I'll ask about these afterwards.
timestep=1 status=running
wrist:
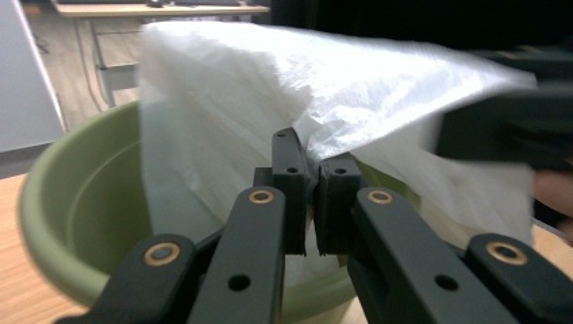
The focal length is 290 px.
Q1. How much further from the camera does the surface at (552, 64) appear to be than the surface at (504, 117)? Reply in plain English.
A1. With the surface at (504, 117) set to zero depth, the surface at (552, 64) sits at 2.2 cm.

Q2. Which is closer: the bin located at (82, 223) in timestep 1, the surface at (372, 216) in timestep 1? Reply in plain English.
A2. Comparing how far the bin located at (82, 223) in timestep 1 and the surface at (372, 216) in timestep 1 are from the camera, the nearer is the surface at (372, 216) in timestep 1.

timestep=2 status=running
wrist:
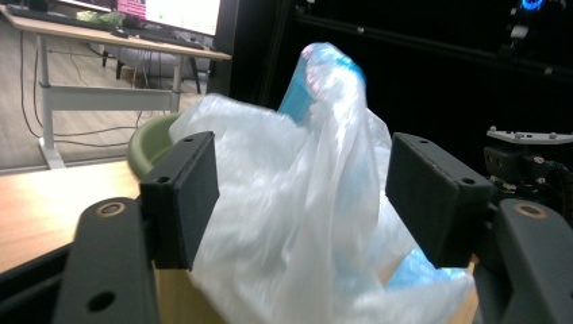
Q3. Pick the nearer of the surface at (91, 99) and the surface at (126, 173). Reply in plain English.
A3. Of the surface at (91, 99) and the surface at (126, 173), nearest the camera position is the surface at (126, 173).

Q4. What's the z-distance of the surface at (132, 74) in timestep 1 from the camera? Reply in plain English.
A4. From the lens, the surface at (132, 74) in timestep 1 is about 175.0 cm away.

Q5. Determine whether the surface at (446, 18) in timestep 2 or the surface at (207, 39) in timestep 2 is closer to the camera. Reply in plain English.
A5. Between the surface at (446, 18) in timestep 2 and the surface at (207, 39) in timestep 2, the one that comes first in depth is the surface at (446, 18) in timestep 2.

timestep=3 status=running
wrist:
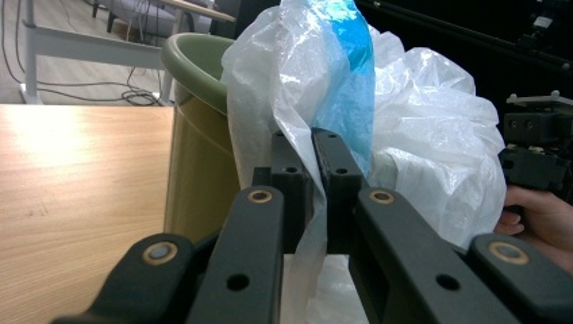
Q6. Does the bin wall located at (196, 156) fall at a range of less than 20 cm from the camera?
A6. yes

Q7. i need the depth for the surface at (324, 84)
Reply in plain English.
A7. The range from the camera to the surface at (324, 84) is 12.7 cm.

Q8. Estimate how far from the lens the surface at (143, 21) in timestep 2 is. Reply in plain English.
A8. From where the picture was taken, the surface at (143, 21) in timestep 2 is about 172.4 cm away.

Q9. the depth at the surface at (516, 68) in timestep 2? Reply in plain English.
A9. In camera coordinates, the surface at (516, 68) in timestep 2 has a depth of 98.6 cm.

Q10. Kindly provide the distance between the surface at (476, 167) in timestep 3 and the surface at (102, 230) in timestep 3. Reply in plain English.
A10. The Euclidean distance from the surface at (476, 167) in timestep 3 to the surface at (102, 230) in timestep 3 measures 31.1 cm.

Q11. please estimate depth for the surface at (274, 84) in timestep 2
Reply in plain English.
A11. The surface at (274, 84) in timestep 2 is at a depth of 170.5 cm.

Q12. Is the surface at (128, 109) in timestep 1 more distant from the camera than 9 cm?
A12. yes

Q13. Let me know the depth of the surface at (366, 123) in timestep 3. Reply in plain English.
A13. In camera coordinates, the surface at (366, 123) in timestep 3 has a depth of 14.1 cm.

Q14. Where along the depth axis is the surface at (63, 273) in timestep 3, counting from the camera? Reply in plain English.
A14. The surface at (63, 273) in timestep 3 is at a depth of 23.1 cm.

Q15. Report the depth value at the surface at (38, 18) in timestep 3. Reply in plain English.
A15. From where the picture was taken, the surface at (38, 18) in timestep 3 is about 278.9 cm away.

